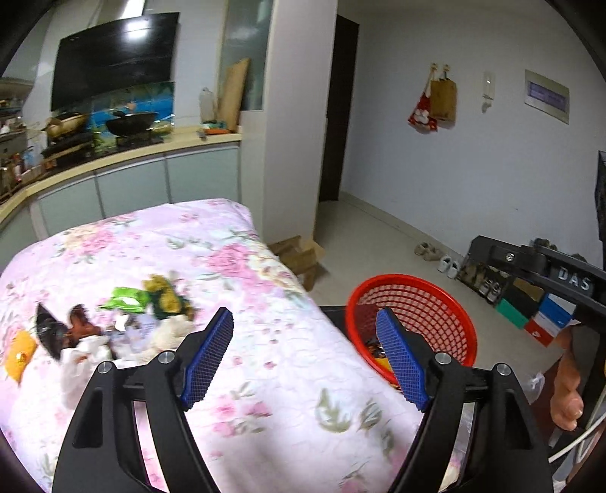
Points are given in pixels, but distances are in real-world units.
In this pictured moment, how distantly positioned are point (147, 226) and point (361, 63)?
2.371 metres

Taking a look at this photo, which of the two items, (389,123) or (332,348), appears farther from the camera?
(389,123)

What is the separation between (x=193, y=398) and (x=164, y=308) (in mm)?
167

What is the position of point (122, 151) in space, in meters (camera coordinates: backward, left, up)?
(-0.769, 0.837, 0.465)

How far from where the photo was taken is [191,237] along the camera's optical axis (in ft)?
1.223

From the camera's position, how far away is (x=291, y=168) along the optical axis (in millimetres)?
1014

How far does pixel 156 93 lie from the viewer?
101.8cm

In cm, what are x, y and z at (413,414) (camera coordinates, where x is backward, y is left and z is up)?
(-16.3, -10.5, -15.3)

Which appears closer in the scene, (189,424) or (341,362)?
(189,424)

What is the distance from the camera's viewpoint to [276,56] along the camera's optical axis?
0.680 metres

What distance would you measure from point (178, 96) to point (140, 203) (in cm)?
82.6

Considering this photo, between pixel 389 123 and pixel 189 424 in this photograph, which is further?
pixel 389 123

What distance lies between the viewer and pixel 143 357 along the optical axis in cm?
15.4

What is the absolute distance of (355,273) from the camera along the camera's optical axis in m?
1.445

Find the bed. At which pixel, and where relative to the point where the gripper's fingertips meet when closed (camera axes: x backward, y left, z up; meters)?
(265, 398), offset (-0.039, 0.031, -0.090)

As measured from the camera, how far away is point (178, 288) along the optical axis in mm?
268

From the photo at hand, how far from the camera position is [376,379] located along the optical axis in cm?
19.6

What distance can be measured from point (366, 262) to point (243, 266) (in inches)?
53.22
